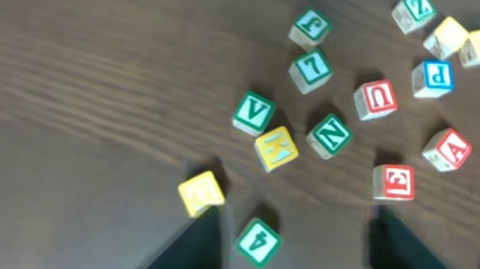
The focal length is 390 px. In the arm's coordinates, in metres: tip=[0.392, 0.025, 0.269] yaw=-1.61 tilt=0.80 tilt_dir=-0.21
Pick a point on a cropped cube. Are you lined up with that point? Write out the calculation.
Cropped cube: pixel (445, 42)
Going straight down, the gripper lands at: (239, 223)
Error right in the picture ~ 0.204 m
Error up in the picture ~ 0.181 m
Picture right, in the arm's axes = (cos(yaw), sin(yaw)) = (cos(-1.61), sin(-1.61)) = (-0.039, -0.999)
Picture up, in the arm's axes = (-sin(yaw), cos(yaw)) = (0.999, -0.039)
Move = error right * picture right + error up * picture up = 0.204 * (-0.039, -0.999) + 0.181 * (0.999, -0.039) = (0.173, -0.211) m
Target = tip + move = (0.392, 0.025) + (0.173, -0.211) = (0.565, -0.186) m
Distance to move = sqrt(0.173**2 + (-0.211)**2) = 0.273 m
Lined up (within 0.02 m)? 0.273 >= 0.02, so no
